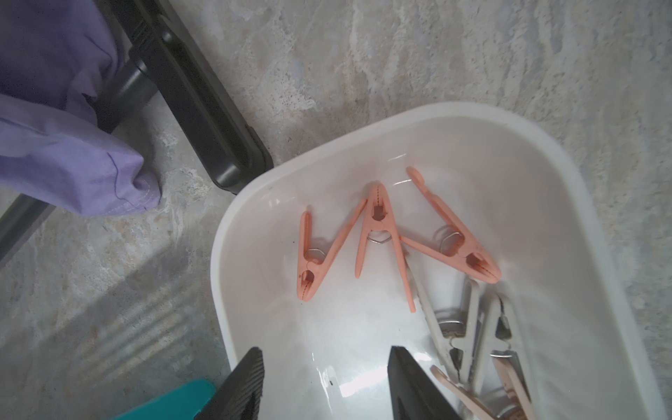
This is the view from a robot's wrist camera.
distance camera to the white tray @ (233, 254) - 13 centimeters.
the spot at pixel (510, 253) depth value - 14 centimeters.
the spot at pixel (480, 75) range from camera - 15 centimeters.
depth difference (the spot at pixel (417, 232) farther than the spot at pixel (580, 250)) - 6 centimeters.
the spot at pixel (594, 257) depth (from camera) - 10 centimeters.
measured depth of the spot at pixel (288, 338) - 17 centimeters.
